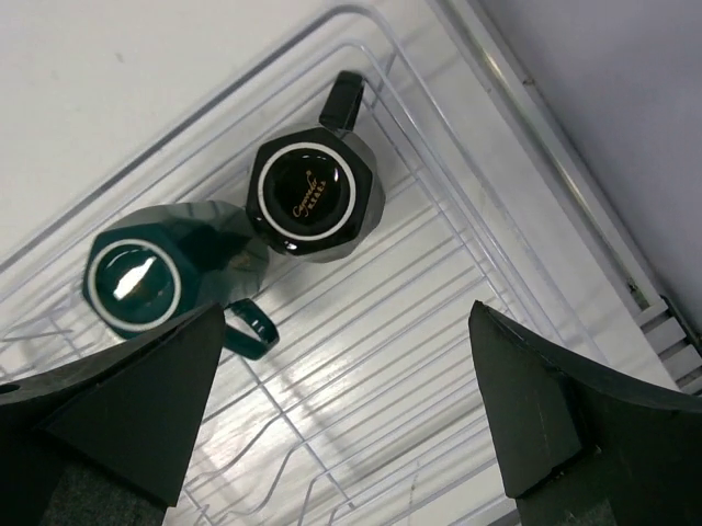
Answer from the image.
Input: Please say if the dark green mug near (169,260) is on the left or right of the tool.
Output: Left.
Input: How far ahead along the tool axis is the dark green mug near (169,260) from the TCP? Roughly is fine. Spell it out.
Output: Two inches.
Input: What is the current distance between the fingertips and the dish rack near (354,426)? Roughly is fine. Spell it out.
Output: Ten inches.
